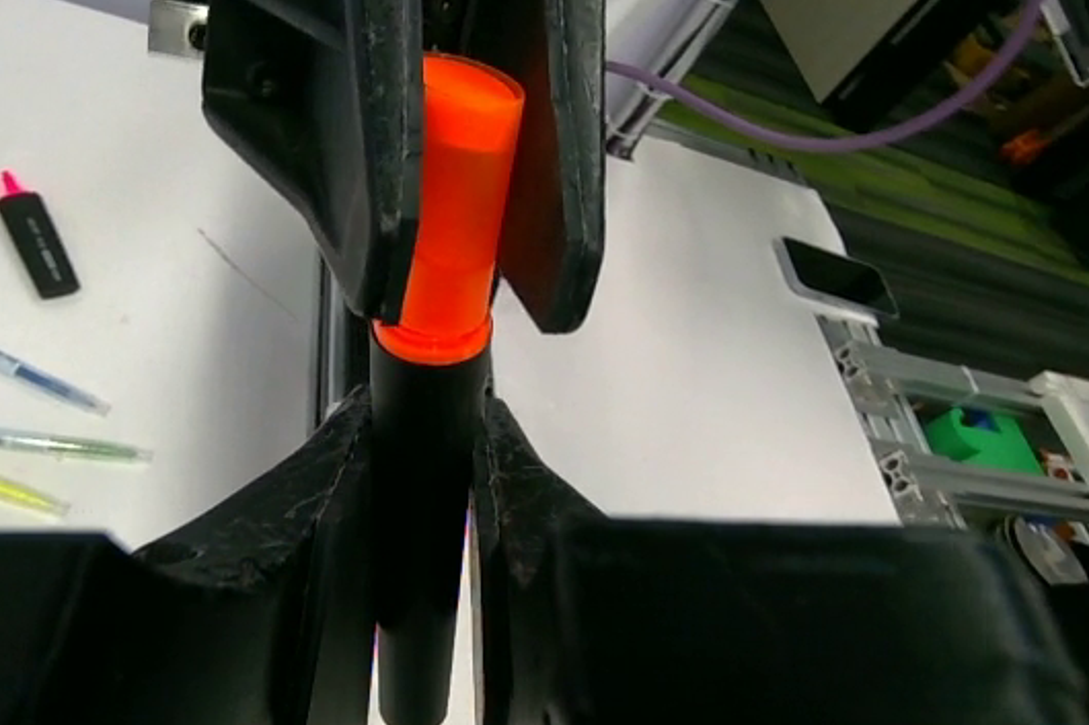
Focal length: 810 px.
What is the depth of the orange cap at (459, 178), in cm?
10.5
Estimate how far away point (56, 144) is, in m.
0.561
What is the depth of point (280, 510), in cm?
8.9
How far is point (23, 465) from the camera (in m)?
0.427
